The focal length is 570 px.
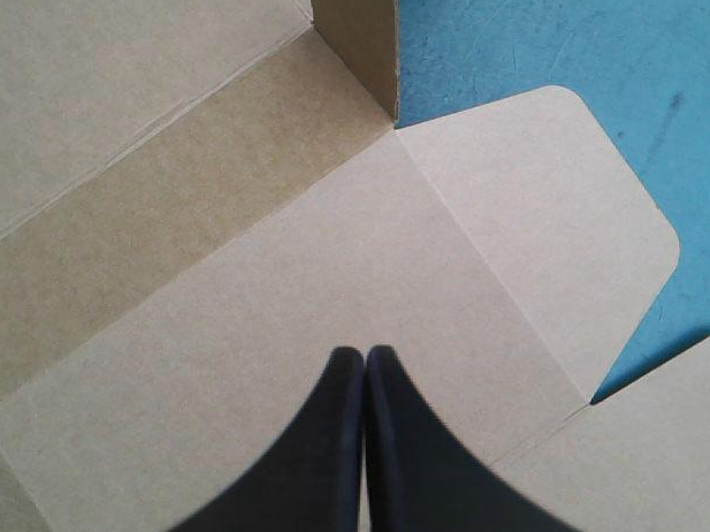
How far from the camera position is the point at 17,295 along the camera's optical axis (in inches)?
12.87

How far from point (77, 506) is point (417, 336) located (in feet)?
0.665

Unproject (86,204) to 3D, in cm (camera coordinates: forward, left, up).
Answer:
(33.7, 15.8, 3.7)

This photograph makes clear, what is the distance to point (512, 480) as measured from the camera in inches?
12.40

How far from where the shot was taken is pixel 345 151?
0.320 m

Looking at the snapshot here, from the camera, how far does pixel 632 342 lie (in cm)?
31.9

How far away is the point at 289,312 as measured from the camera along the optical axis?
313mm

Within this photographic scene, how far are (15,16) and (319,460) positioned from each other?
398mm

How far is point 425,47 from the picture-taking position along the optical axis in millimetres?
343

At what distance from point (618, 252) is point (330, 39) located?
0.677 feet

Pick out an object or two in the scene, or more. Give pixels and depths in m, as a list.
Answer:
- teal-green cover (539, 46): 0.337 m

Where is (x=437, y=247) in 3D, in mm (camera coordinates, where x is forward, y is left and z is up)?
(313, -46, 11)

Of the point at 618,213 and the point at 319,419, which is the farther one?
the point at 618,213

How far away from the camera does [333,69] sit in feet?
1.097

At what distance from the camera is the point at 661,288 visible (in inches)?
12.61

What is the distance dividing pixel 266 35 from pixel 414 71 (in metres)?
0.095
